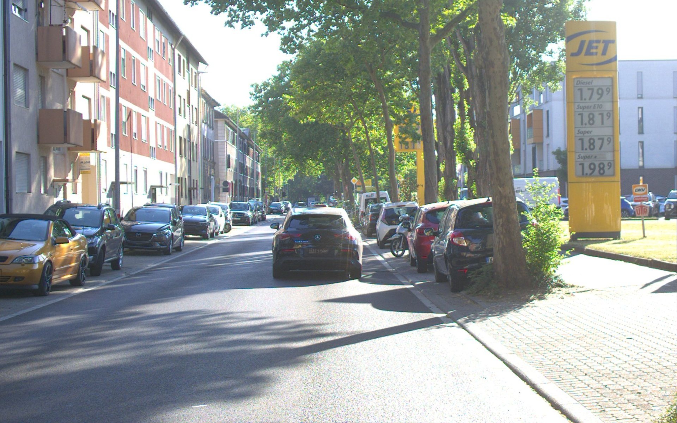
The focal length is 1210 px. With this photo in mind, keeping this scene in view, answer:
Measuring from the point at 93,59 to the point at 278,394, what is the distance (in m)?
36.5

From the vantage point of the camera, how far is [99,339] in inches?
535

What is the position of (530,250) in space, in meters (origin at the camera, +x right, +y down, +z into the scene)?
(2.91, 0.64, 18.13)

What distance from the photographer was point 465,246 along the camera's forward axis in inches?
778

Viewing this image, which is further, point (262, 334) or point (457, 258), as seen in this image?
point (457, 258)

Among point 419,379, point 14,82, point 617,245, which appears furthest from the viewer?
point 14,82

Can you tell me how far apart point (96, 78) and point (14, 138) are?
1072 centimetres

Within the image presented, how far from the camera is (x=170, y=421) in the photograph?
8.21 m

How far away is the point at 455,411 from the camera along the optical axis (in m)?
8.87

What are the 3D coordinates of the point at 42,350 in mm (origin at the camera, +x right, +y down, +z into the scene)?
(-3063, 1490, 12600)

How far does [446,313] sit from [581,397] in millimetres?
7476

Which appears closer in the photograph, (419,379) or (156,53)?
(419,379)

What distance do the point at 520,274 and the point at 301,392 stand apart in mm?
9083

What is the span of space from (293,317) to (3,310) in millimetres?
4868

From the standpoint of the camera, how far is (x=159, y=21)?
66.9 metres

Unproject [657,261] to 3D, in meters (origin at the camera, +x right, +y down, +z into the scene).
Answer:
(6.19, 1.03, 23.31)

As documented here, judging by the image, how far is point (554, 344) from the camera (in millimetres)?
12536

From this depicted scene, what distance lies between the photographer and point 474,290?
1955cm

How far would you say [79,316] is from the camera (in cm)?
1665

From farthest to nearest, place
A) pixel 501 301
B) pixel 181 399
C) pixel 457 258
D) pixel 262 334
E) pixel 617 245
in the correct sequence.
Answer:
pixel 617 245, pixel 457 258, pixel 501 301, pixel 262 334, pixel 181 399

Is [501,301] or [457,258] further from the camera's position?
[457,258]

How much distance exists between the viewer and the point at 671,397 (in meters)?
9.01

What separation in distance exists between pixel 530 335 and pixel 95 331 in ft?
16.9
